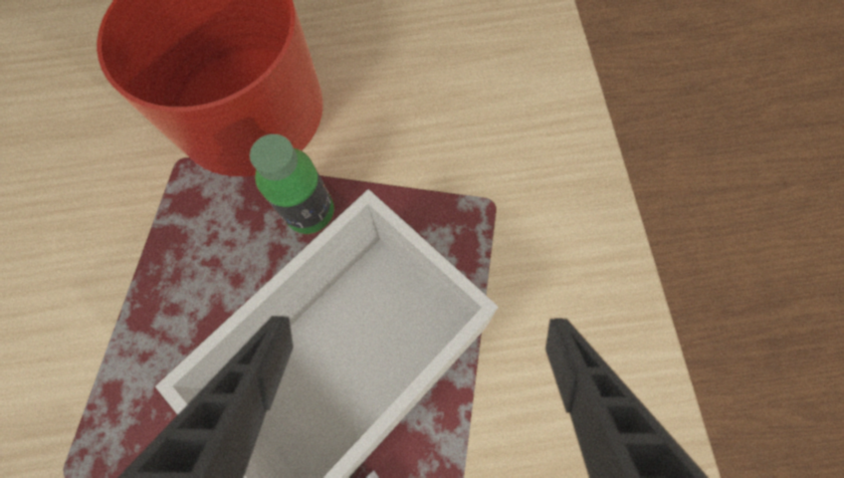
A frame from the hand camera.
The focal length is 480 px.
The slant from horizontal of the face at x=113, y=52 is 89°.
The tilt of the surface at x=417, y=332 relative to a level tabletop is 0°.
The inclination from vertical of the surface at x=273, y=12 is 2°.
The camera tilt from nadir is 19°.
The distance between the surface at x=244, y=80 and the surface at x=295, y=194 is 19.3cm.
